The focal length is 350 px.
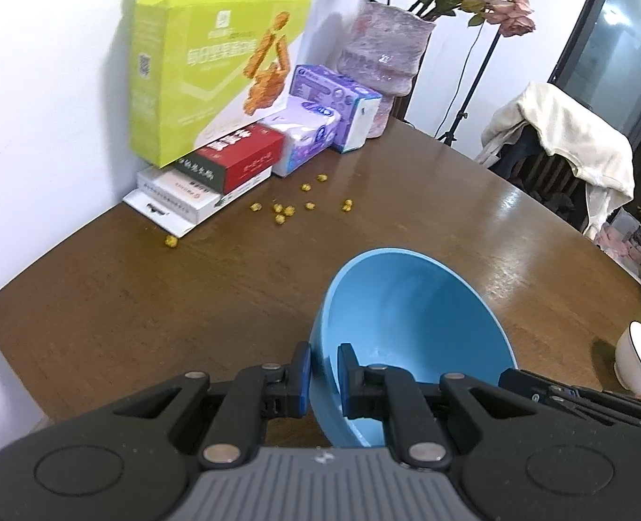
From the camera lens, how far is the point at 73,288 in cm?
25.3

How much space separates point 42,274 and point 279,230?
0.251 meters

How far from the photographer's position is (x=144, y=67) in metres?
0.236

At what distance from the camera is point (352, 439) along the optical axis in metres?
0.134

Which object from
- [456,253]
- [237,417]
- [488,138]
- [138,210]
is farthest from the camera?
[488,138]

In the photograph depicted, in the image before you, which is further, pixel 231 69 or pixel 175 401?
pixel 231 69

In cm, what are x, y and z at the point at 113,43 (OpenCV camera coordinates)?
(-18.1, -18.9, 22.3)

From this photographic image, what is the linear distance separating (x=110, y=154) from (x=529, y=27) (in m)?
0.556

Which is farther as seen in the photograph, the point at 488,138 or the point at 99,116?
the point at 488,138

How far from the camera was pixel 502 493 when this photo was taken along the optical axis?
0.142ft

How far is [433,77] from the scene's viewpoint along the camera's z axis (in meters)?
1.508

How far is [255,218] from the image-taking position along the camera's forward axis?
37.7 centimetres

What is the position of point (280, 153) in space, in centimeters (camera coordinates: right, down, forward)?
(-5.0, -13.1, 41.8)

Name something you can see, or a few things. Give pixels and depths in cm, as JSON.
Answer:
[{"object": "big empty blue bowl", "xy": [415, 313], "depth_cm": 24.1}, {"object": "brown wooden table", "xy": [164, 299], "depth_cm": 27.6}, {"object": "lime-green snack box", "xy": [211, 69], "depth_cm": 27.5}]

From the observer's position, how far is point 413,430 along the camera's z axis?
6.6 cm

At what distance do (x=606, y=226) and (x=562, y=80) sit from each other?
7.379 ft

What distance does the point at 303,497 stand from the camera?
4.7 centimetres

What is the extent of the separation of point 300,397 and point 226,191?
0.954 feet
